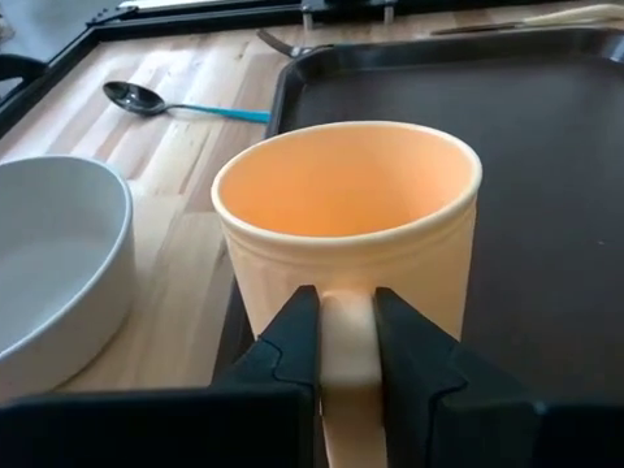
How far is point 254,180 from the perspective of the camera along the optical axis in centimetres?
16.1

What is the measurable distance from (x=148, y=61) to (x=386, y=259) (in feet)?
1.785

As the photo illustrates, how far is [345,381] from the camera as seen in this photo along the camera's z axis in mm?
86

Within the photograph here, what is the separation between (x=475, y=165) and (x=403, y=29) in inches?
18.31

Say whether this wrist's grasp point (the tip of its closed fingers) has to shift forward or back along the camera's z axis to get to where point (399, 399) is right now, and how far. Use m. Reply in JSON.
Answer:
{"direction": "back", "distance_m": 0.034}

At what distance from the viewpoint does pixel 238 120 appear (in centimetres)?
41.4

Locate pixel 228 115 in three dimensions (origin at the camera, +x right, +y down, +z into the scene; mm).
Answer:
(-83, -118, 420)

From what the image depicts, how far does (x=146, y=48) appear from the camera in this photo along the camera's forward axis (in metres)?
0.581

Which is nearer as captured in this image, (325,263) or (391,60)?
(325,263)

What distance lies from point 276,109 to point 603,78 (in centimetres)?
30.5

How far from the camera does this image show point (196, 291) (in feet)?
0.881

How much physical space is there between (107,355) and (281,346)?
0.210 meters

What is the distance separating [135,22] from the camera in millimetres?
606

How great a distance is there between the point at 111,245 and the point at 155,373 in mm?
107

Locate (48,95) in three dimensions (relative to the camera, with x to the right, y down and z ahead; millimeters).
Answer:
(-317, -167, 507)

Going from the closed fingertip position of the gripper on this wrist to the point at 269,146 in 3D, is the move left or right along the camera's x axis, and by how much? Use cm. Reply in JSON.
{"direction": "left", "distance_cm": 2.8}

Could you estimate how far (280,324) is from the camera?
0.269 feet

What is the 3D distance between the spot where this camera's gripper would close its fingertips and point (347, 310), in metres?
0.008

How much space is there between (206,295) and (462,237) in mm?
184

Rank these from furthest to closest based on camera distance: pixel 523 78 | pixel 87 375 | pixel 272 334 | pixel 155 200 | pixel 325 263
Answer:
pixel 523 78
pixel 155 200
pixel 87 375
pixel 325 263
pixel 272 334

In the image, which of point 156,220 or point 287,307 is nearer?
point 287,307

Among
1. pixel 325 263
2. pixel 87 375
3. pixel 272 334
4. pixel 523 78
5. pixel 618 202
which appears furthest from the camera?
pixel 523 78

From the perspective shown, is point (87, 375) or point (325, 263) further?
point (87, 375)

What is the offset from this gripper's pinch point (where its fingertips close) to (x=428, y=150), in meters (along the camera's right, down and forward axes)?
(0.032, -0.052, 0.049)

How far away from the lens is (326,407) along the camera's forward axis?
0.286 ft

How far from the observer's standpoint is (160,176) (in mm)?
362

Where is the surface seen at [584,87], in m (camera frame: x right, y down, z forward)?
(0.249, -0.134, 0.380)
